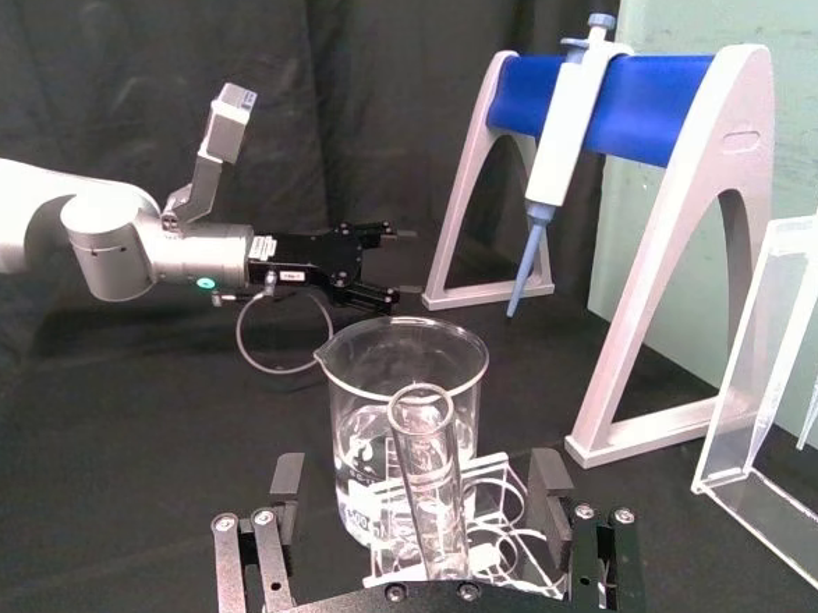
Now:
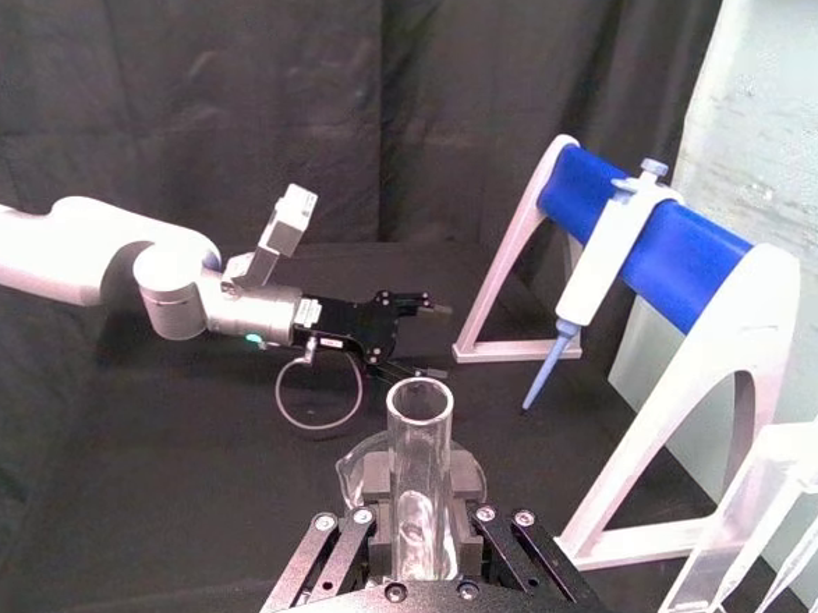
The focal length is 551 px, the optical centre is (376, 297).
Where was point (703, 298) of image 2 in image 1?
[675, 126]
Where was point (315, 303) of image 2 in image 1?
[270, 239]
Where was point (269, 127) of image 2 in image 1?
[202, 114]
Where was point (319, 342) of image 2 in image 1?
[279, 276]
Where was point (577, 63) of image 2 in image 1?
[501, 26]
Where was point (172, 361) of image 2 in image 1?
[118, 345]
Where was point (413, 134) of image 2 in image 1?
[350, 112]
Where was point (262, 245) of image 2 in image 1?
[202, 154]
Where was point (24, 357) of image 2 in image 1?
out of view
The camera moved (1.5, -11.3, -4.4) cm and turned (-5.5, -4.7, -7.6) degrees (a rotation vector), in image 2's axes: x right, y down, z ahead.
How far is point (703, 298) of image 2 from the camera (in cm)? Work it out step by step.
Match in image 1: (675, 126)
Lens distortion: small
Corrected for the turn = (675, 126) rotated by (5.5, 4.7, 7.6) degrees = (774, 104)
Disparity in y = 104 − 298 = -194 px
Pixels from centre = 104 − 297 = -193 px
Depth = (focal length × move down − pixels from centre × move ahead) / disparity = (551 × (-11.3) − (-193) × (-4.4)) / (-194) = (-6226.3 − 849.2) / (-194) = -7075.5 / (-194) = 36.5 cm
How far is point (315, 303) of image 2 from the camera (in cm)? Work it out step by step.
Match in image 1: (270, 239)
Lens distortion: small
Corrected for the turn = (270, 239) rotated by (5.5, 4.7, 7.6) degrees = (327, 175)
Disparity in y = 175 − 303 = -128 px
Pixels from centre = 175 − 297 = -122 px
Depth = (focal length × move down − pixels from centre × move ahead) / disparity = (551 × (-11.3) − (-122) × (-4.4)) / (-128) = (-6226.3 − 536.8) / (-128) = -6763.1 / (-128) = 52.8 cm
